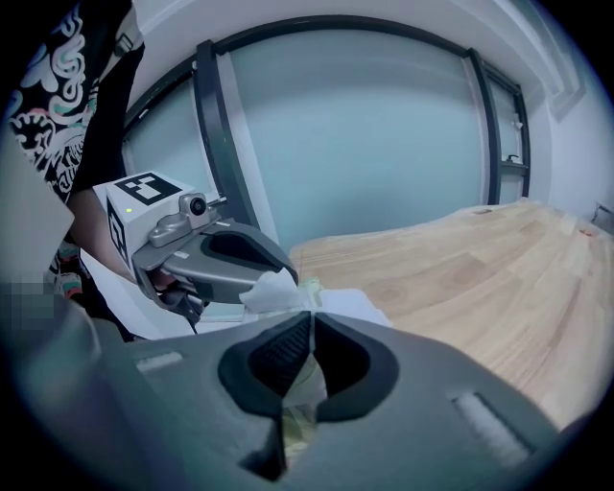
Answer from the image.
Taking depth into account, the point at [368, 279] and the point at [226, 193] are 651 millimeters apart.
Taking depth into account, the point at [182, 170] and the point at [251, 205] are 501 millimeters apart.
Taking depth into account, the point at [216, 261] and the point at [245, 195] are 624 millimeters apart.
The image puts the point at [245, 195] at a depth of 631 millimeters.
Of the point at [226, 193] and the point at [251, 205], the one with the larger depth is the point at [251, 205].
